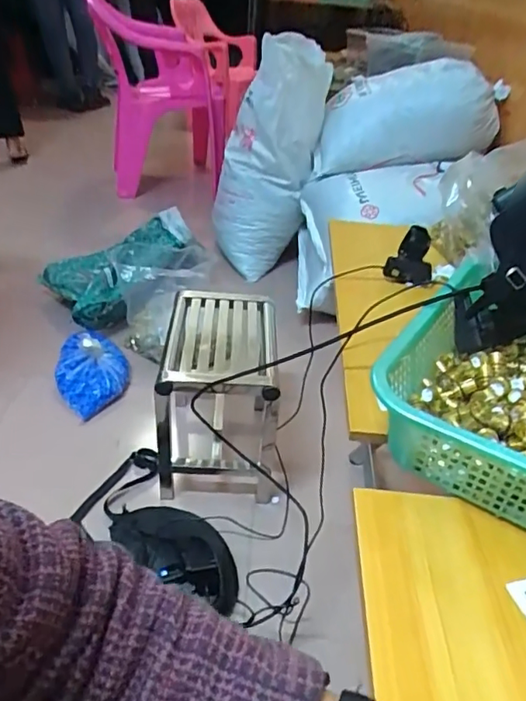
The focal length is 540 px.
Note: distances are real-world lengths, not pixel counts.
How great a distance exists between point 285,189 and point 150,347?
66.0 centimetres

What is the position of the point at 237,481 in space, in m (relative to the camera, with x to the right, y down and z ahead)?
(-0.053, 0.268, 1.115)

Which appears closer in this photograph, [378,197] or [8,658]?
[8,658]

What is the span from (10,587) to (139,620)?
0.267 feet

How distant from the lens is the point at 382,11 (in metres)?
2.406

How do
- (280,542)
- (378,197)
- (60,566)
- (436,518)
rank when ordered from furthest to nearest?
(378,197) > (280,542) > (436,518) > (60,566)

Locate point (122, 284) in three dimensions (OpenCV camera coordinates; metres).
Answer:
(-0.357, -0.168, 1.377)

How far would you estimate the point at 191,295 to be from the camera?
114.1 cm

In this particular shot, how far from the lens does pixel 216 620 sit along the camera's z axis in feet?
1.070

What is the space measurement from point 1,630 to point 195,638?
0.351ft

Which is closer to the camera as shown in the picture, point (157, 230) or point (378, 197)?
point (378, 197)

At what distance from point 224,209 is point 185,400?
2.212 ft

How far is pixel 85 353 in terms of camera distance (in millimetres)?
1318

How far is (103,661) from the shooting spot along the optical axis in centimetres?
30.2

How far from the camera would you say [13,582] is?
0.876ft

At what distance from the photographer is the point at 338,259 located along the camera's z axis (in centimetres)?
119.4

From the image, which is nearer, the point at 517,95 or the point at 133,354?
the point at 133,354

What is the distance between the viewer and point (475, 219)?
2.494 ft

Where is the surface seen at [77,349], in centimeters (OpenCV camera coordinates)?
(-44.9, -0.3, 131.9)

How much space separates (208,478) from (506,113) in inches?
56.28

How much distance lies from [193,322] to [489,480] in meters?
0.807

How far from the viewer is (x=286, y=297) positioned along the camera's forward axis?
1.532m

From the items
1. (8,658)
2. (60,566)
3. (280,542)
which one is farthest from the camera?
(280,542)
